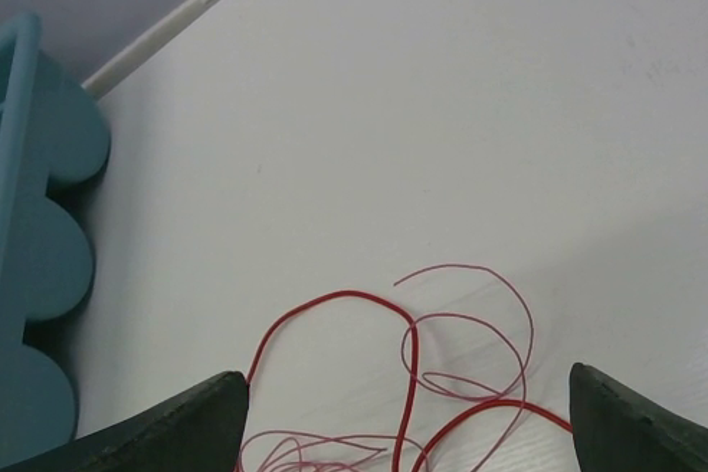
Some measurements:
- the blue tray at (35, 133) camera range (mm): 427
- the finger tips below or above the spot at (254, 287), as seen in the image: below
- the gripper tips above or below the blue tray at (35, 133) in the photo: below
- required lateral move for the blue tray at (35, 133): left
